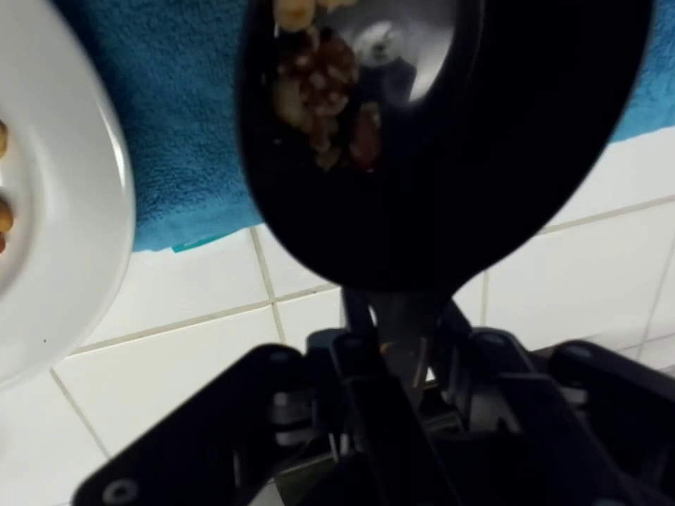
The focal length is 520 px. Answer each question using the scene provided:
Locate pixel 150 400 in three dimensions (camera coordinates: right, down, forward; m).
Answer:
(-0.098, 0.077, 0.263)

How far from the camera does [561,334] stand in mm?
313

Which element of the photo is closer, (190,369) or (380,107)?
(380,107)

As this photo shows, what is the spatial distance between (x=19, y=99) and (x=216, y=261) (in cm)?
9.9

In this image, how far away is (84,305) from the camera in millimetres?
194

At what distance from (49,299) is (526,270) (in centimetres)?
22.5

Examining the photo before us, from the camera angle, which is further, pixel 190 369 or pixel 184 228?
pixel 190 369

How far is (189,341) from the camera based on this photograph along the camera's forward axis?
0.25m

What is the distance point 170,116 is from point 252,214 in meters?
0.05

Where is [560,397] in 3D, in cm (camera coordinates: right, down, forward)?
(4.2, 2.8, 10.1)

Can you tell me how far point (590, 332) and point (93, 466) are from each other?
0.30 metres

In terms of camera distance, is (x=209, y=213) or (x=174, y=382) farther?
(x=174, y=382)

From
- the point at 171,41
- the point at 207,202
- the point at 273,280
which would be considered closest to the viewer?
the point at 171,41

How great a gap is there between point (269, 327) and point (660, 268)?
0.22 metres

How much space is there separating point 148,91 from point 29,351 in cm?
11.6

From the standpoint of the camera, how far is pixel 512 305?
0.946ft

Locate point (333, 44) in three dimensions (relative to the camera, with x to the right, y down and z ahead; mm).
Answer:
(-1, -63, 157)

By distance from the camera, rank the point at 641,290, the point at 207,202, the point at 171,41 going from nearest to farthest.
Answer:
the point at 171,41 < the point at 207,202 < the point at 641,290

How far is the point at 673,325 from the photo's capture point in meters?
0.33

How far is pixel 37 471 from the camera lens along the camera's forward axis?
273mm

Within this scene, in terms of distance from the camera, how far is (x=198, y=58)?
0.553 feet

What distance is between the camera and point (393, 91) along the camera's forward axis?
17.6 cm

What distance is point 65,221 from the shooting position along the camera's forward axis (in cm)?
17.7
